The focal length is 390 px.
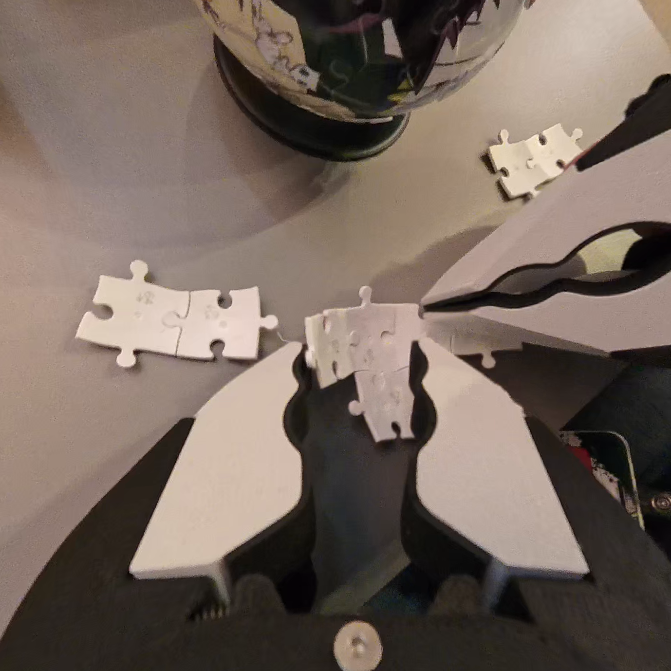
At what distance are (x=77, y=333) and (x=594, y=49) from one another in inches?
13.10

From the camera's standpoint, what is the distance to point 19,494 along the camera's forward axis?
5.02 inches

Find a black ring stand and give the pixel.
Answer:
(313, 121)

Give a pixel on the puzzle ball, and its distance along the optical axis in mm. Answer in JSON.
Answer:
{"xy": [348, 9], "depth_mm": 110}

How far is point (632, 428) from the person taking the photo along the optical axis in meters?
0.24

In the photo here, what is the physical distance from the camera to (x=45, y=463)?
0.13 m

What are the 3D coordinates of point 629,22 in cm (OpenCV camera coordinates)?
(20.1, -20.9, 27.6)

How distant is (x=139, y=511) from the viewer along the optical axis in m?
0.07

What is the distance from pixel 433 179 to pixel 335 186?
0.05 metres

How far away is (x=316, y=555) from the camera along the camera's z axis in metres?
0.14

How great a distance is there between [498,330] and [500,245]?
3.0 centimetres

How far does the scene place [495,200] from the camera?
208 mm

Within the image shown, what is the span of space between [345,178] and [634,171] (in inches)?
4.53

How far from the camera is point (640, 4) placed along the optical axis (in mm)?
283

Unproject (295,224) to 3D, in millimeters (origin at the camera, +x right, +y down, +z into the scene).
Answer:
(-15, -46, 177)

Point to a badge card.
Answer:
(602, 470)

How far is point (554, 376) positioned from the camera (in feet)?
0.62
